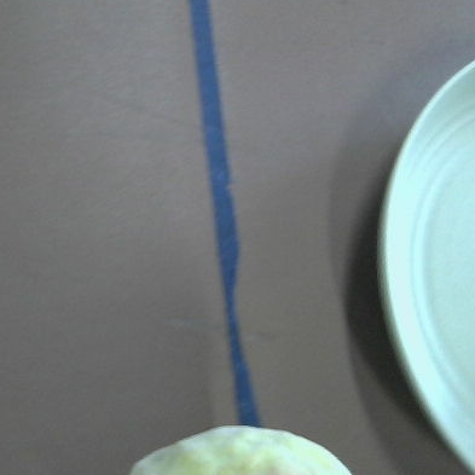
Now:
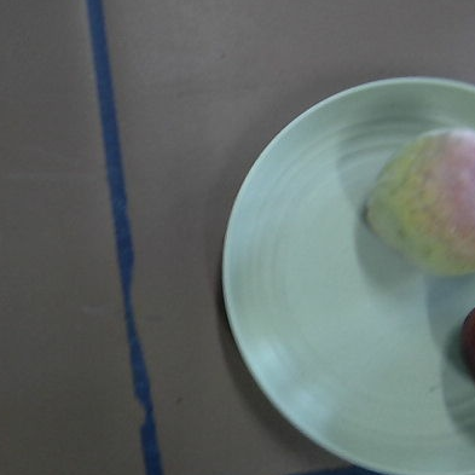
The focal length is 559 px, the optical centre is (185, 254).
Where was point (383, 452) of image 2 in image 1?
out of view
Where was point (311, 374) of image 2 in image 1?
[474, 409]
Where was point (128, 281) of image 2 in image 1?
[232, 282]
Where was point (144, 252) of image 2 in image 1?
[252, 243]
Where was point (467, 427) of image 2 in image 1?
out of view
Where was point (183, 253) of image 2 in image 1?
[302, 247]
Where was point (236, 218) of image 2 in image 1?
[393, 197]
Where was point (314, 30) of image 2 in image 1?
out of view
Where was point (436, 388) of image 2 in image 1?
out of view
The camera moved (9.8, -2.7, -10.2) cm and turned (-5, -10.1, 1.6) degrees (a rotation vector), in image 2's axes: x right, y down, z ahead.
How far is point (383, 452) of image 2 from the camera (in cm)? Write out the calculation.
Match in image 1: out of view, so can't triangulate
Depth ~ 31.2 cm
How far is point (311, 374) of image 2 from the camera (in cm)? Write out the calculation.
Match in image 1: (474, 409)
Lens distortion: small
Corrected for the turn = (474, 409) rotated by (5, 10.1, -1.6) degrees = (609, 362)
Shift in x = 609 - 311 = 298 px
Pixels from centre = 609 - 185 = 424 px
Depth = (focal length * move right - pixels from centre * move ahead) / shift = (559 * 9.8 - 424 * (-10.2)) / 298 = (5478.2 - (-4324.8)) / 298 = 9803 / 298 = 32.9 cm
